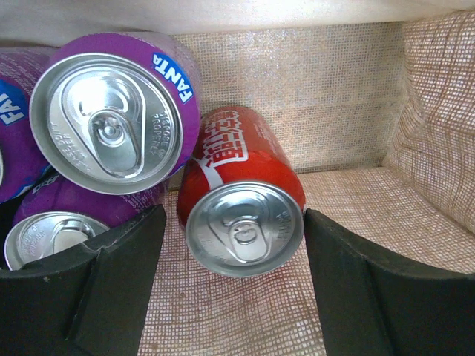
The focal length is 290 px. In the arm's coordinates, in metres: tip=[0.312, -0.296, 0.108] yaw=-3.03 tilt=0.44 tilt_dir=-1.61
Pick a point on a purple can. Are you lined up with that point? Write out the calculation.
Purple can: at (24, 163)
Where the gripper would land: (233, 212)
Error right in the image ≈ -0.084 m
Error up in the image ≈ 0.036 m
Image right, in the arm's axes = (cos(yaw), sin(yaw)) = (cos(-3.03), sin(-3.03)) = (-0.994, -0.111)
Image up, in the arm's axes = (-sin(yaw), cos(yaw)) = (0.111, -0.994)
Move = error right × image right + error up × image up = -0.084 × (-0.994, -0.111) + 0.036 × (0.111, -0.994) = (0.087, -0.026) m
Target = tip + move = (0.312, -0.296) + (0.087, -0.026) = (0.399, -0.322) m
Length of the move = √(0.087² + (-0.026)²) = 0.091 m
Lined up (within 0.02 m)? 0.091 ≥ 0.02, so no
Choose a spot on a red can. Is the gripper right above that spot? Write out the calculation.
Red can: at (241, 198)
Where the gripper would land: (233, 212)
Error right in the image ≈ 0.002 m
Error up in the image ≈ 0.022 m
Image right, in the arm's axes = (cos(yaw), sin(yaw)) = (cos(-3.03), sin(-3.03)) = (-0.994, -0.111)
Image up, in the arm's axes = (-sin(yaw), cos(yaw)) = (0.111, -0.994)
Move = error right × image right + error up × image up = 0.002 × (-0.994, -0.111) + 0.022 × (0.111, -0.994) = (0.000, -0.022) m
Target = tip + move = (0.312, -0.296) + (0.000, -0.022) = (0.312, -0.318) m
Length of the move = √(0.000² + (-0.022)²) = 0.022 m
Lined up (within 0.02 m)? 0.022 ≥ 0.02, so no
